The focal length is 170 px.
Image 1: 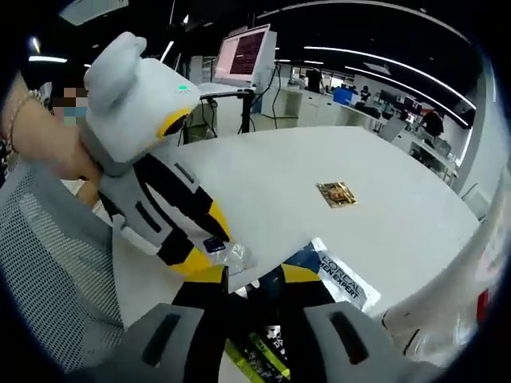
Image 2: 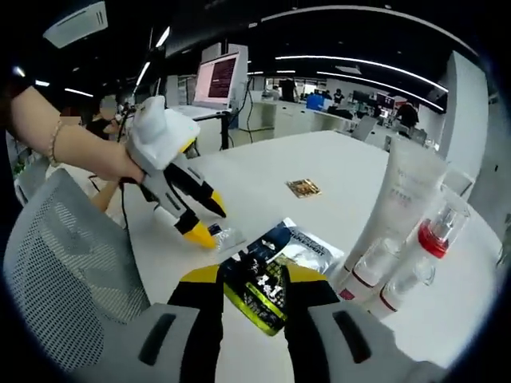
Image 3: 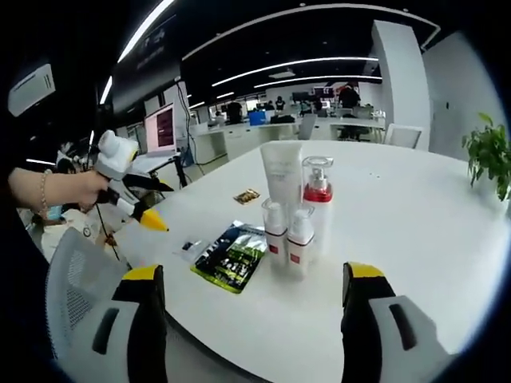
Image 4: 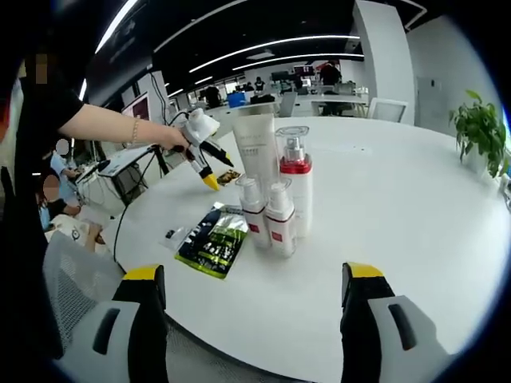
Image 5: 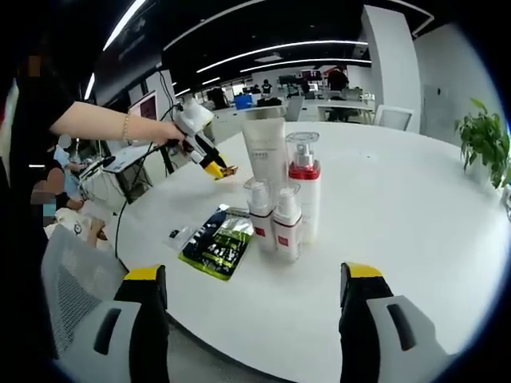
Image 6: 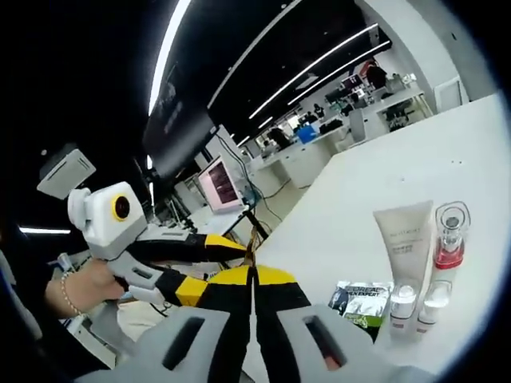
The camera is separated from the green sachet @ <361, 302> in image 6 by 19.1cm.
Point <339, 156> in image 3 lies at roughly 70.0cm from the camera.
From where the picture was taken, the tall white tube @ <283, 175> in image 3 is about 22.4cm away.
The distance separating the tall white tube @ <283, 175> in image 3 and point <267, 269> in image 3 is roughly 15.5cm.
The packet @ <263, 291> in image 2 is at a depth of 17.6cm.
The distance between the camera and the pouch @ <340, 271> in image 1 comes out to 16.0cm.
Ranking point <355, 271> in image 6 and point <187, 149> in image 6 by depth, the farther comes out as point <187, 149> in image 6.
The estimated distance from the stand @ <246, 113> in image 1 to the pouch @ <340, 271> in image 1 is 69.8cm.
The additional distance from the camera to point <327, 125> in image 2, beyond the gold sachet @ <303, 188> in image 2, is 213.5cm.
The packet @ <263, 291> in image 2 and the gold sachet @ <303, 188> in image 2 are 26.0cm apart.
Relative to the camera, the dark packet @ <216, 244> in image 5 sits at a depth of 28.3cm.
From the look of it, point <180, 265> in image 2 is 20.3cm from the camera.
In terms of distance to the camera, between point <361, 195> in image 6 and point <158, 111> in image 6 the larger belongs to point <158, 111> in image 6.
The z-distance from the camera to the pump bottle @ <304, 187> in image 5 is 19.4cm.
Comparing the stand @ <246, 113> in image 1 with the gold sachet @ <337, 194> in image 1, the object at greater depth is the stand.
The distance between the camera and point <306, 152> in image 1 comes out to 41.6cm.
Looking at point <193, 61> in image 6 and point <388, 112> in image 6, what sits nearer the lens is point <193, 61> in image 6.
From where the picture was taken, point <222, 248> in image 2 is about 23.4cm away.
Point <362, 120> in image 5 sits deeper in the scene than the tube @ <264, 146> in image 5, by 233.2cm.
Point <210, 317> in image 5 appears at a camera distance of 17.2cm.
